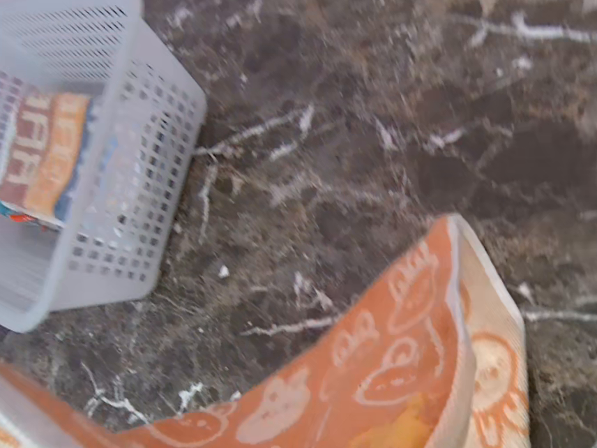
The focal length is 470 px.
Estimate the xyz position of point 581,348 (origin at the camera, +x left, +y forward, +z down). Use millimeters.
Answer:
(-158, 231, 65)

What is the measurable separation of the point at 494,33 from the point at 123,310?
1.367 feet

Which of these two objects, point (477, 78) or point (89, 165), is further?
point (89, 165)

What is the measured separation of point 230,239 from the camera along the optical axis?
44.1cm

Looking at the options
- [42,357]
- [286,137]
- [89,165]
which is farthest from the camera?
[42,357]

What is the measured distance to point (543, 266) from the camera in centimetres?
25.6

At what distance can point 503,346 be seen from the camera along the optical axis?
255 mm

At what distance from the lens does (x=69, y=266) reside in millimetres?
400

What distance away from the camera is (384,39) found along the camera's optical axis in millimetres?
384

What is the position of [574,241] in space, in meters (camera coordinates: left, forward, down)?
(-0.162, 0.249, 0.008)

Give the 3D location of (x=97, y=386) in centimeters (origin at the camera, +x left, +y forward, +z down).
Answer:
(18.9, 51.2, 15.3)

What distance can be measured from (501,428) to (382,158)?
199mm

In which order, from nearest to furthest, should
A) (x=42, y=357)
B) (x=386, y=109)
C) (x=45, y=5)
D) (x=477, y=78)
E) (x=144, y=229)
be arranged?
(x=477, y=78)
(x=386, y=109)
(x=144, y=229)
(x=45, y=5)
(x=42, y=357)

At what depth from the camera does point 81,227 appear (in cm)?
39.2

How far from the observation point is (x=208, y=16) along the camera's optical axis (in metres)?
0.545

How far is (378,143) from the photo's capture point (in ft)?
1.188

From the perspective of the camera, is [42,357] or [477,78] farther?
[42,357]

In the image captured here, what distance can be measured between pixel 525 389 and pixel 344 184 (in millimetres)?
198

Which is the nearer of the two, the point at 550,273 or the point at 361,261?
the point at 550,273

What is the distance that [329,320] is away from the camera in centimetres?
35.0

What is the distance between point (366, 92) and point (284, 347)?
0.199m

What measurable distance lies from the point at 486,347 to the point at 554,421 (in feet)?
0.179

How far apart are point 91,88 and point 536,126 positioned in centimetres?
53.9
